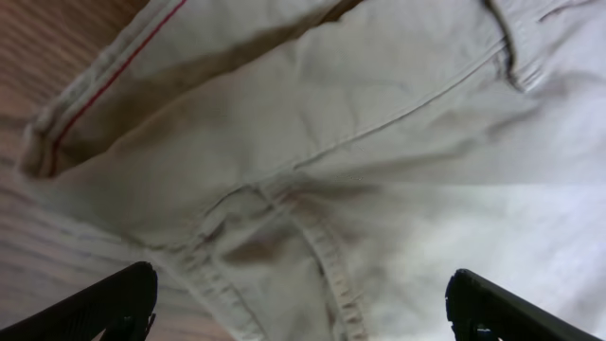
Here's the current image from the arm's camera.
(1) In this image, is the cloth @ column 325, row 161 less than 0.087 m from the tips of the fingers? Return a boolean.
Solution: True
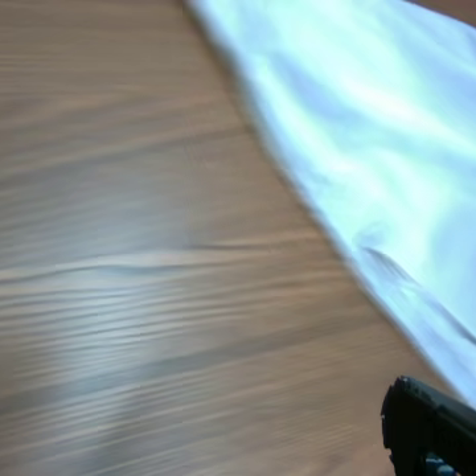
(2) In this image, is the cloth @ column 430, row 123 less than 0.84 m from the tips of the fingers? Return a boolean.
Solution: True
